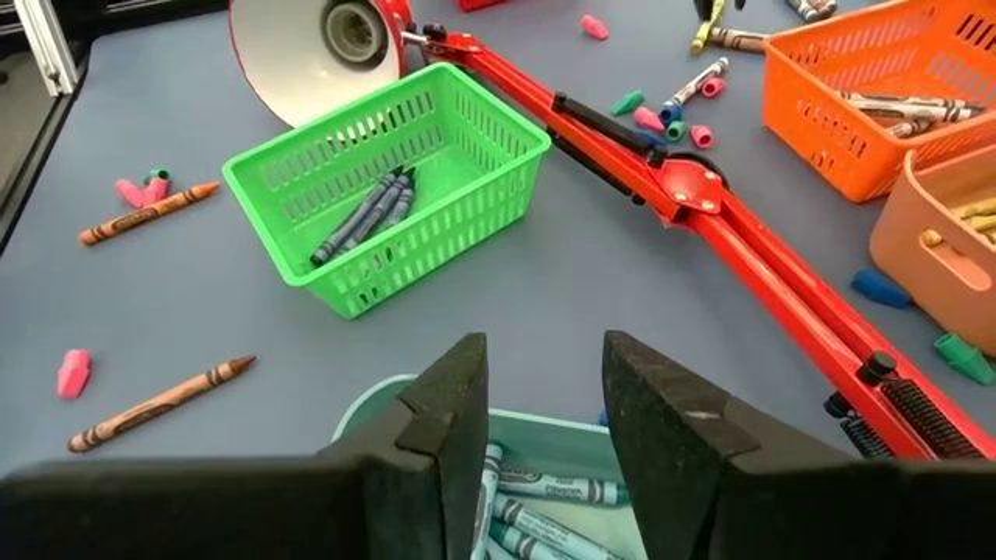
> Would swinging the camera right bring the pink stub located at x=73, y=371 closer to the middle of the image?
No
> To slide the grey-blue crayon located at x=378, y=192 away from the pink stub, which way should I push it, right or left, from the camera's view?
Right
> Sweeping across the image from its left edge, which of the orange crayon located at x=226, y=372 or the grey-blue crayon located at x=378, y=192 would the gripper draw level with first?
The orange crayon
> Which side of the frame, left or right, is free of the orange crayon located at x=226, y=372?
Right
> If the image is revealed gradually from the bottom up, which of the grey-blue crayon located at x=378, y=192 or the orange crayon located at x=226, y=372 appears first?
The orange crayon
